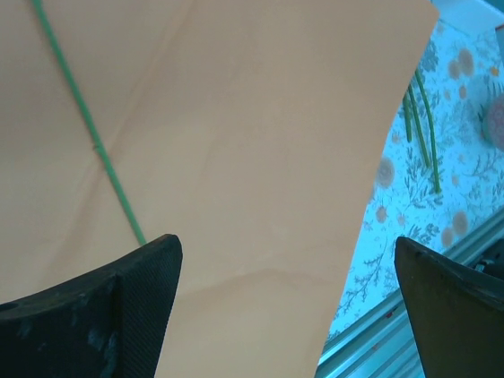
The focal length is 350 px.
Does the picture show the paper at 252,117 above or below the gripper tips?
above
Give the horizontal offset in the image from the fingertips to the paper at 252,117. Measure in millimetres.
left by 35
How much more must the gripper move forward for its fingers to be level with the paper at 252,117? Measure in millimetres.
209
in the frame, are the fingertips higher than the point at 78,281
yes
